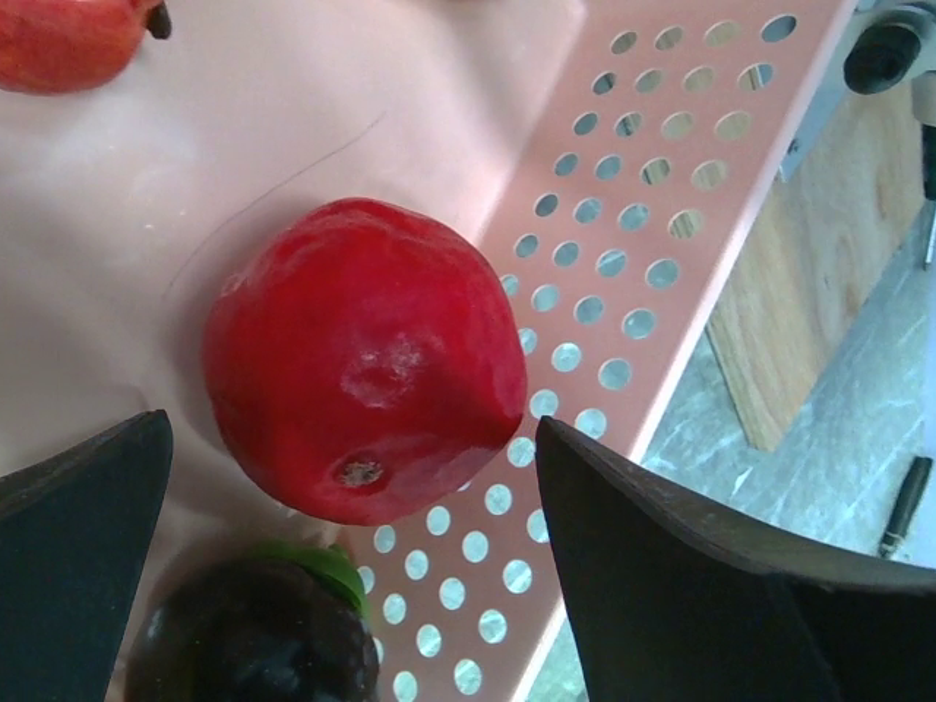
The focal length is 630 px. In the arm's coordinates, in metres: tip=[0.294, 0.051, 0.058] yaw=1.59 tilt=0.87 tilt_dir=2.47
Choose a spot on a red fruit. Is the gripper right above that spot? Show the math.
Red fruit: pixel (363, 359)
Where the gripper would land: (351, 429)
Gap right in the picture ~ -0.012 m
Gap up in the picture ~ 0.023 m
Picture right, in the arm's axes = (cos(yaw), sin(yaw)) = (cos(1.59), sin(1.59)) = (-0.019, 1.000)
Picture up, in the arm's axes = (-sin(yaw), cos(yaw)) = (-1.000, -0.019)
Move = gap right * picture right + gap up * picture up = -0.012 * (-0.019, 1.000) + 0.023 * (-1.000, -0.019) = (-0.023, -0.012) m
New position = tip + move = (0.294, 0.051) + (-0.023, -0.012) = (0.271, 0.039) m
Distance to move = sqrt((-0.023)**2 + (-0.012)**2) = 0.026 m
Lined up (within 0.02 m)? 0.026 >= 0.02, so no
